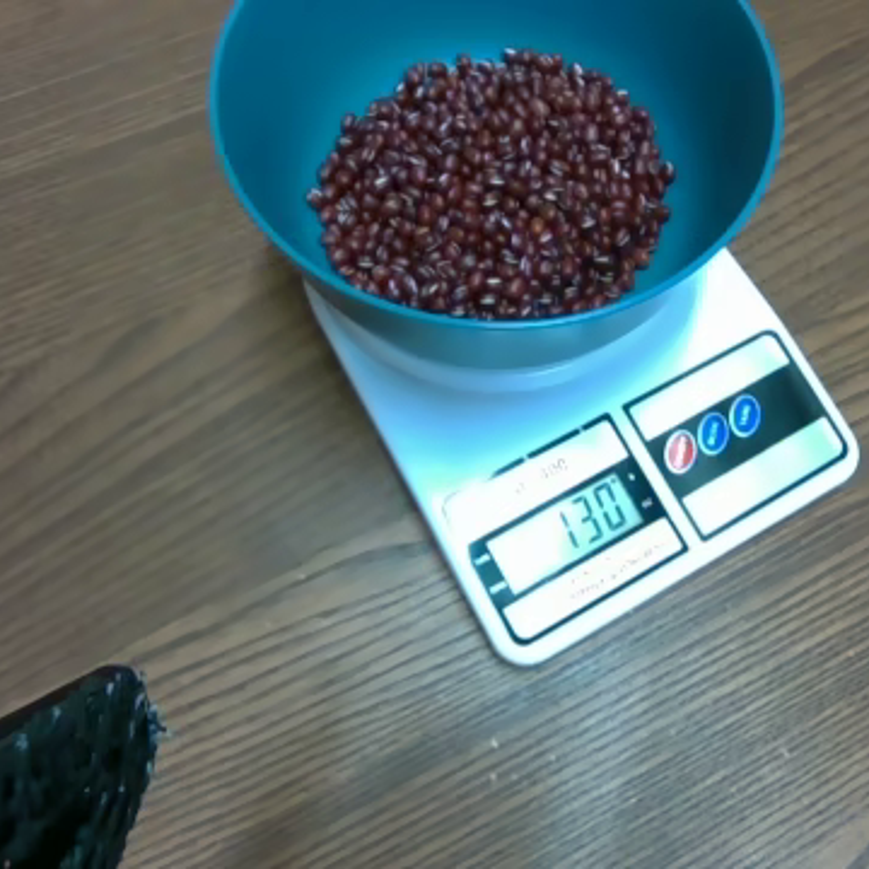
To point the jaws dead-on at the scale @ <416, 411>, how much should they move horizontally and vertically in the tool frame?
4.1 cm to the left; 4.0 cm down
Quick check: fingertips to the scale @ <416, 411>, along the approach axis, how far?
~17.9 cm
